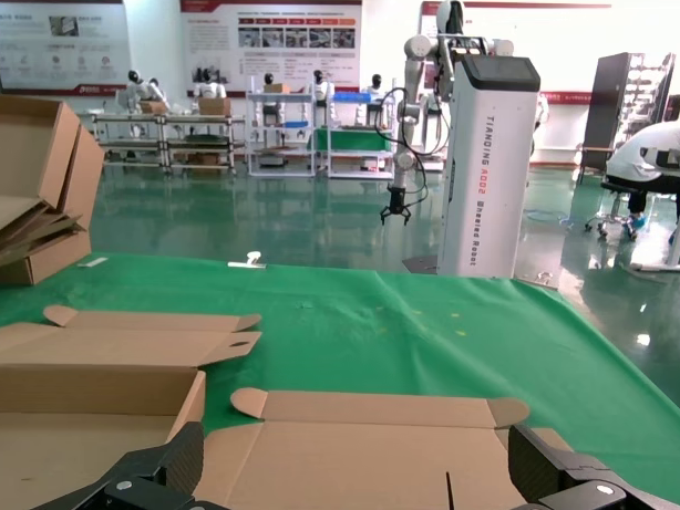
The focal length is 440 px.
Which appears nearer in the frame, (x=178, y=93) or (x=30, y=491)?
(x=30, y=491)

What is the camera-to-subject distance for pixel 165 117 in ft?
18.243

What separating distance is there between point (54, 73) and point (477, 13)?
561.6 cm

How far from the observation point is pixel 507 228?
5.363 feet

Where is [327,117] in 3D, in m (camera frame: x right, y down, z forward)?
(-0.154, -1.673, 5.295)

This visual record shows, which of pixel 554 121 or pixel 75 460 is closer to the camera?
pixel 75 460

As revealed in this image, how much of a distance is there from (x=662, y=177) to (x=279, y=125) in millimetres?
4218

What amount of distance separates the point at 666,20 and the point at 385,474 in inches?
253.63

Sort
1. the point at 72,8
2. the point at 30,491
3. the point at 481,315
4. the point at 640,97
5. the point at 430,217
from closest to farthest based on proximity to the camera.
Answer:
the point at 30,491
the point at 481,315
the point at 430,217
the point at 640,97
the point at 72,8

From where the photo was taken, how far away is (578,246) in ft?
10.732

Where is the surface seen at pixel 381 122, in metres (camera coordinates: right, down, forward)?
(0.511, -1.633, 5.336)

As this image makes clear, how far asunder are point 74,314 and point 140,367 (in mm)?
278

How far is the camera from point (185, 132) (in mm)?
5814

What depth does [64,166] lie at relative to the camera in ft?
2.434

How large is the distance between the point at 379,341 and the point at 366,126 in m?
4.996

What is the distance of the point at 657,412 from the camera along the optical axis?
1.531 ft

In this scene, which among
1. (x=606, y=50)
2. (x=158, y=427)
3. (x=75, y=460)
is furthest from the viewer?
(x=606, y=50)

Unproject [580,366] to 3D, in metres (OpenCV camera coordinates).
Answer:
(0.308, 0.143, 0.548)

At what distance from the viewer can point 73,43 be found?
575.0 cm

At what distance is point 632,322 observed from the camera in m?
2.147

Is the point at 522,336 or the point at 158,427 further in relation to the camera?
the point at 522,336

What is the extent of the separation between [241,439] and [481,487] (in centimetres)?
21.5

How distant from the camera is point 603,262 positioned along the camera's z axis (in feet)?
9.660
